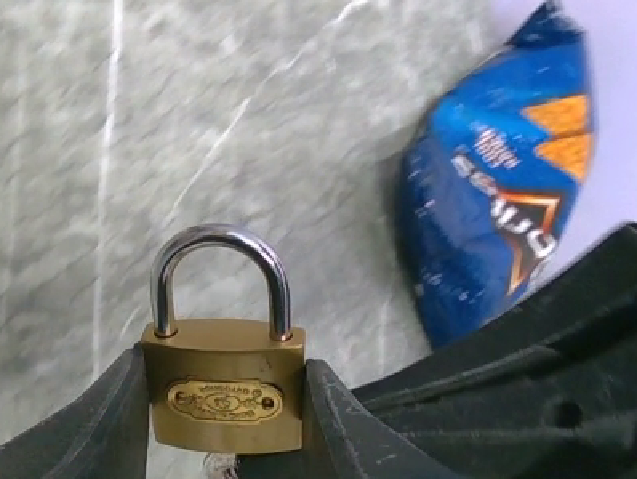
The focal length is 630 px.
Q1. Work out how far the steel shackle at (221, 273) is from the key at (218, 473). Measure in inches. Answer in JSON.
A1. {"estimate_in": 6.8}

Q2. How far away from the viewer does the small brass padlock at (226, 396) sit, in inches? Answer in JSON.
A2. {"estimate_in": 5.5}

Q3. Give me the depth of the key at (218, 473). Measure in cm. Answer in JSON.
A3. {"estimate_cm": 15.6}

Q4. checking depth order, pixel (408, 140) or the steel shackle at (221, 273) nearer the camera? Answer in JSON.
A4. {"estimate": "steel shackle at (221, 273)"}

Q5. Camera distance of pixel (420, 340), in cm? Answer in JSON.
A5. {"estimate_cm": 46.4}

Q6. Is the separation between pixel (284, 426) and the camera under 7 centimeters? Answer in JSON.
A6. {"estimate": false}

